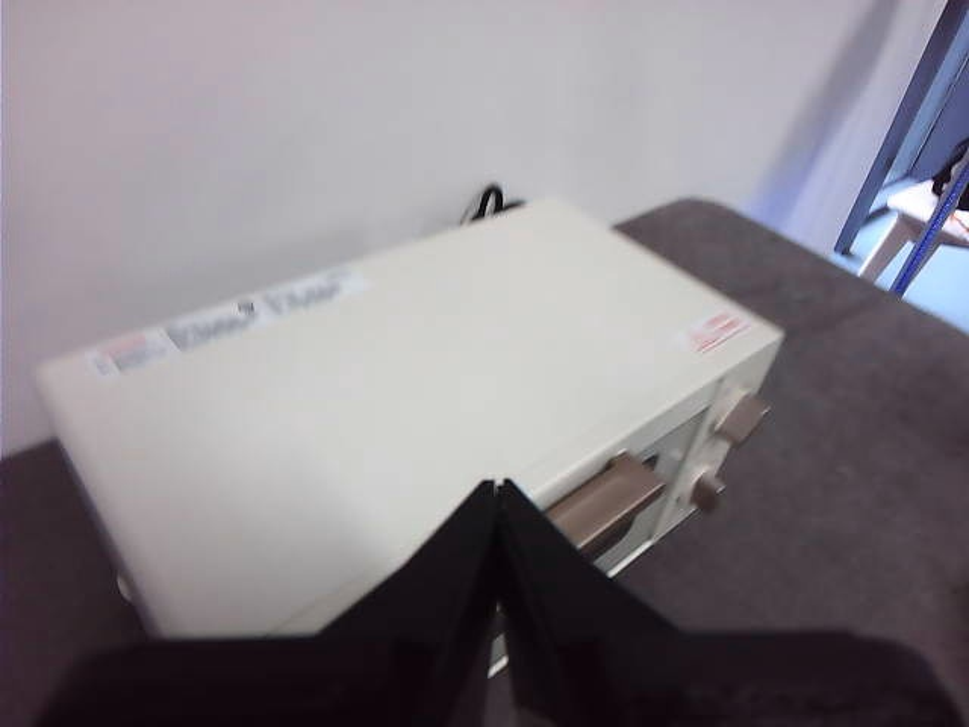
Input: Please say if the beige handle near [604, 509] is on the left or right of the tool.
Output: right
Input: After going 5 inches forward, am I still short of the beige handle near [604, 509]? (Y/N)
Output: Y
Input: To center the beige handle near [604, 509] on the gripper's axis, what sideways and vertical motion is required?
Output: right: 2.0 inches; down: 4.2 inches
